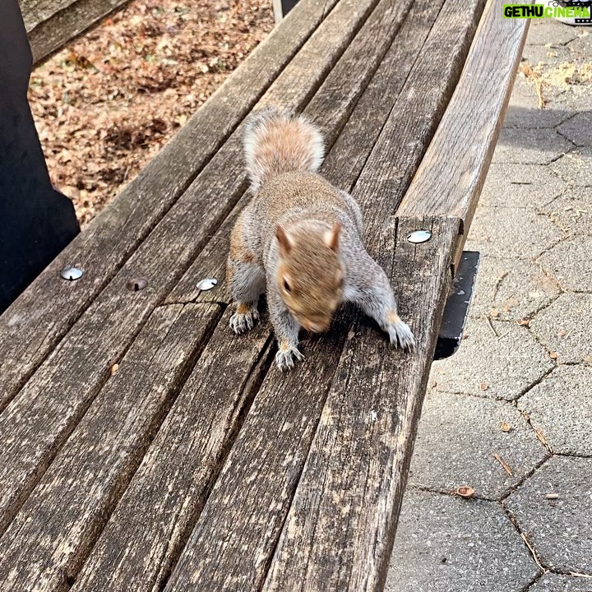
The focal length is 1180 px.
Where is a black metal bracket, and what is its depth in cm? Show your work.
Location: (457, 306)
Opposite edges: (442, 358), (473, 251)
Span in the image = sqrt((473 - 442)^2 + (358 - 251)^2) = 111 px
Real span: about 11.9 cm
Depth = focal length * real span / span in the image = 1180 * 11.9 / 111 = 126.5 cm
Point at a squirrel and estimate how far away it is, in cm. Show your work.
Location: (300, 242)
Opposite edges: (263, 111), (325, 330)
Span in the image = sqrt((325 - 263)^2 + (330 - 111)^2) = 228 px
Real span: about 24.1 cm
Depth = focal length * real span / span in the image = 1180 * 24.1 / 228 = 124.7 cm
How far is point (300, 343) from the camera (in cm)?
119.4
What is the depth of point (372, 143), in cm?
148.3
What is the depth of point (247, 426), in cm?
109.9
